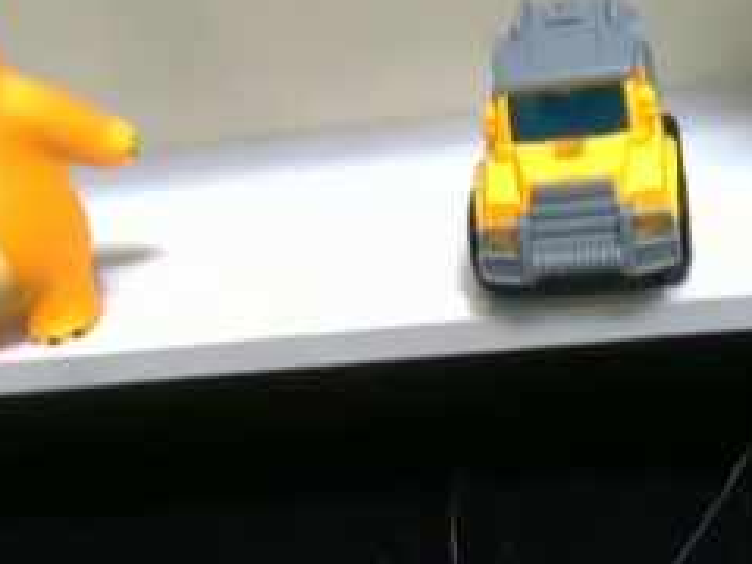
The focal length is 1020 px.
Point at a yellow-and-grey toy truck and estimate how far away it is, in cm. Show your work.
Location: (578, 148)
Opposite edges: (485, 144), (679, 135)
Size in pixels = √((679 − 485)² + (144 − 135)²) = 194 px
True size ≈ 5.5 cm
Depth = focal length × true size ÷ size in pixels = 1020 × 5.5 ÷ 194 = 28.9 cm
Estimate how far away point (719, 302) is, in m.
0.287
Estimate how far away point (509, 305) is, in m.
0.299
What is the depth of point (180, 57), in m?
0.460
